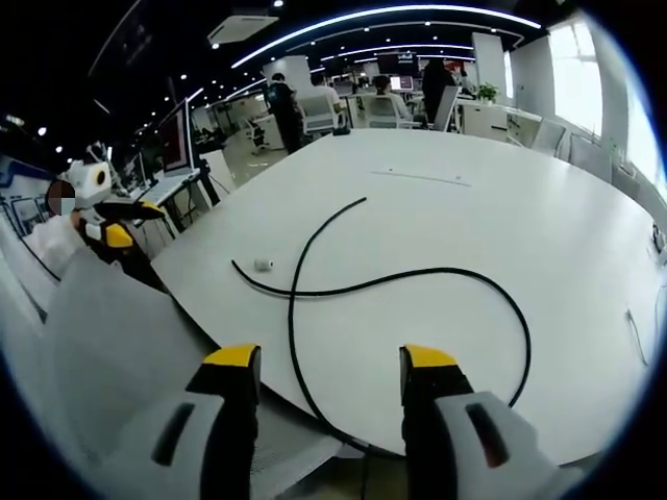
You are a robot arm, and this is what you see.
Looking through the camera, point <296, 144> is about 332.7 centimetres away.
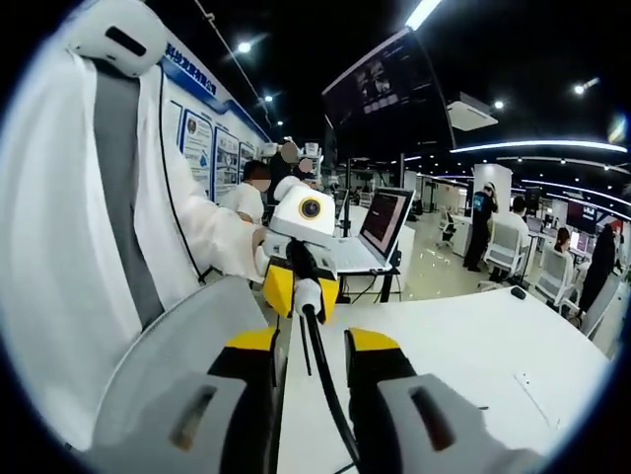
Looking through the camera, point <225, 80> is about 200.8 centimetres away.
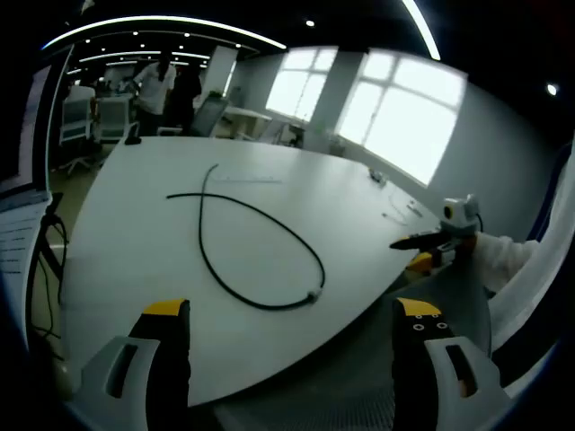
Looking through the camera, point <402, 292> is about 34.6 centimetres away.
